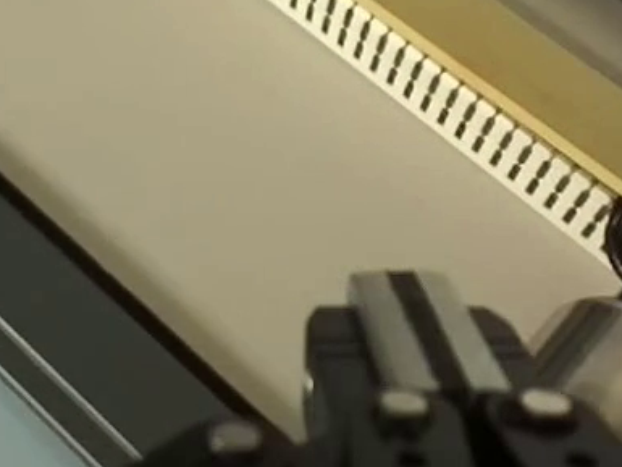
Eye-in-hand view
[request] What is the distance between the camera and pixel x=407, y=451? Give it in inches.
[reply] 4.9 in
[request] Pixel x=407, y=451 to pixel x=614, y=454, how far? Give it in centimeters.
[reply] 2.1 cm
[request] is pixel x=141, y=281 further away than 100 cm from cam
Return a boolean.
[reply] false
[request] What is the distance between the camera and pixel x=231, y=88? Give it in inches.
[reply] 29.1 in
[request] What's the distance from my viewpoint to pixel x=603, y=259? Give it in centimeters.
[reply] 70.6 cm
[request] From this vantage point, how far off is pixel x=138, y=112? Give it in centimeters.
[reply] 72.5 cm
